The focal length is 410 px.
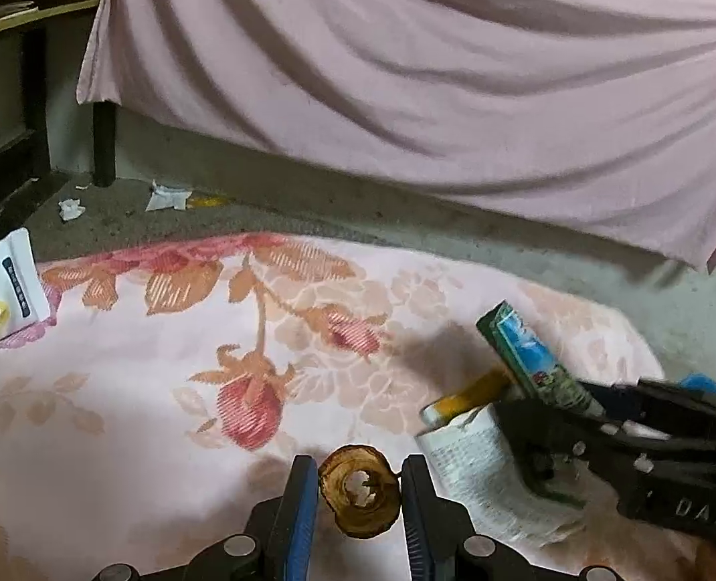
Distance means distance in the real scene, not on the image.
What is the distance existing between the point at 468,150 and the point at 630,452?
0.87m

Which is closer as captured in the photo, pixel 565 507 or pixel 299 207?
pixel 565 507

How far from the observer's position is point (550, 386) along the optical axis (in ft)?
0.48

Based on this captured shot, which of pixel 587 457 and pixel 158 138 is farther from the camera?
pixel 158 138

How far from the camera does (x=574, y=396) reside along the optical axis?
15.0cm

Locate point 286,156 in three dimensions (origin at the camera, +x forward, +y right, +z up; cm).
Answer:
(89.8, -16.1, 31.1)

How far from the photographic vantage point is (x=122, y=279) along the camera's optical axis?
0.555ft

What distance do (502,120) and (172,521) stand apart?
0.95 m

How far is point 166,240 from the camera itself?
3.006ft

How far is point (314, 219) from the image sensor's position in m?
1.14

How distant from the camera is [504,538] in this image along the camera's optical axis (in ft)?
0.41

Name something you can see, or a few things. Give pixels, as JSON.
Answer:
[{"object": "brown peel ring", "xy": [358, 500]}]

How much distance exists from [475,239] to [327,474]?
1.09 metres

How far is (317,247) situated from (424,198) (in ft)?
2.94

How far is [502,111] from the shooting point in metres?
0.83

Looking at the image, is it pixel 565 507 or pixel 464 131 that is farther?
pixel 464 131

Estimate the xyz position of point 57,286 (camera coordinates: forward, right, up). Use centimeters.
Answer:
(16.0, -14.5, 0.9)

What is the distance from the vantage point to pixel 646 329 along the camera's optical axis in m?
1.21
